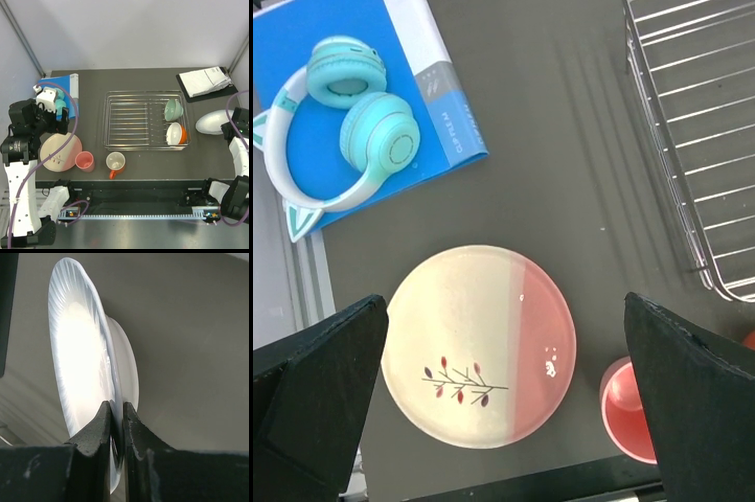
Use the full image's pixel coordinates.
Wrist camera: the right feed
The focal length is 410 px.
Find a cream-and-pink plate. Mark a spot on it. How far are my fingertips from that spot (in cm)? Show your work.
Where the fingertips would meet: pixel (503, 304), depth ≈ 14.9 cm
Cream-and-pink plate: pixel (480, 345), depth ≈ 43.3 cm
Ahead = object depth − fingertip depth = 43.3 − 14.9 = 28.4 cm
Right of the fingertips ≈ -2.2 cm
Down from the fingertips ≈ 8.0 cm
Straight-line distance = √(ahead² + right² + down²) = √(28.4² + (-2.2)² + 8.0²) = 29.6 cm
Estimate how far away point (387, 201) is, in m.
0.479
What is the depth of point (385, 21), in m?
0.506
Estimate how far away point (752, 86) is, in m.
0.438
